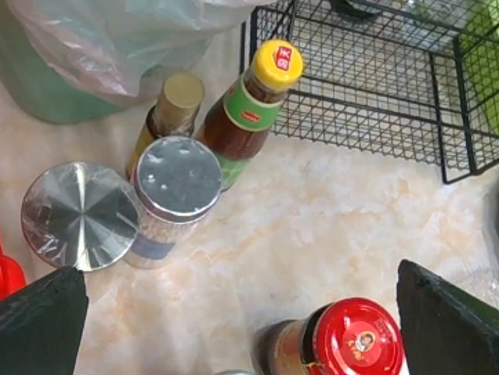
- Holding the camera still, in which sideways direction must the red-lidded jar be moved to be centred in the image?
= left
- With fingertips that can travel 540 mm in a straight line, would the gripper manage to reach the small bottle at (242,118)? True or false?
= true
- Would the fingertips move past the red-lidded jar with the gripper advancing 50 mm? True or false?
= false
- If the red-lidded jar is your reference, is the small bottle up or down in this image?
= up
